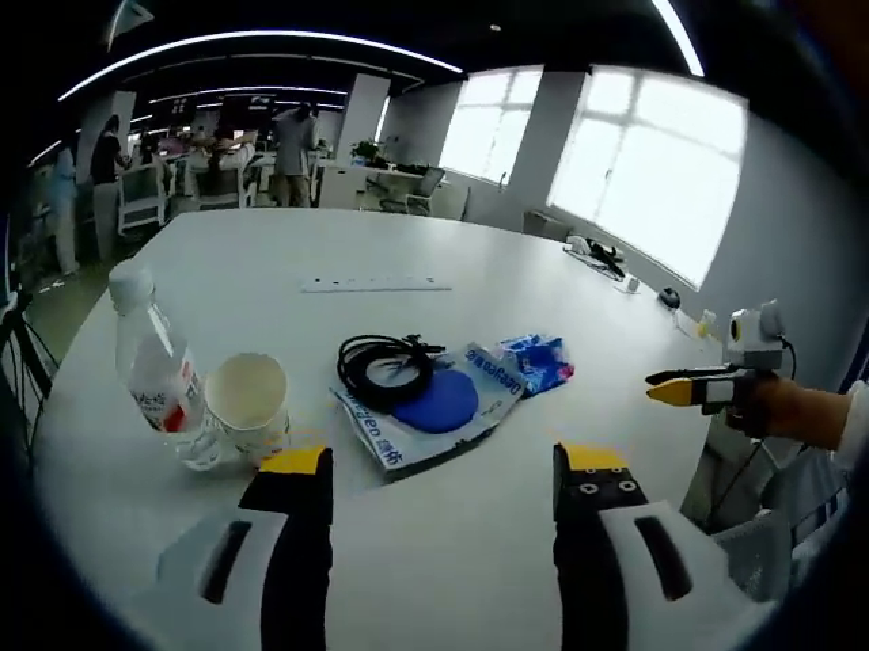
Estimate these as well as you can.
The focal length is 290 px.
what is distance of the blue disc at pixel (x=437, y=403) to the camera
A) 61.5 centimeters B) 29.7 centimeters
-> B)
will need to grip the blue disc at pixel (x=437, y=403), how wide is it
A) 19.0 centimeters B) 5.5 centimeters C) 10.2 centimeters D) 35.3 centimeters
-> B)
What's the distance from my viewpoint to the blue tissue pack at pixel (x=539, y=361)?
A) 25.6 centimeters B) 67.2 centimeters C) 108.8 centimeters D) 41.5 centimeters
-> D)
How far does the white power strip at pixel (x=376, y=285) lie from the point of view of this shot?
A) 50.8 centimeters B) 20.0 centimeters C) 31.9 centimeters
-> A)
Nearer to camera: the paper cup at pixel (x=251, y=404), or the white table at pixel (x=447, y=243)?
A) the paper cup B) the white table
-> A)
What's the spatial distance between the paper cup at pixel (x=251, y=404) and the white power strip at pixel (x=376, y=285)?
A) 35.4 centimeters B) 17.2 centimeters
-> A)
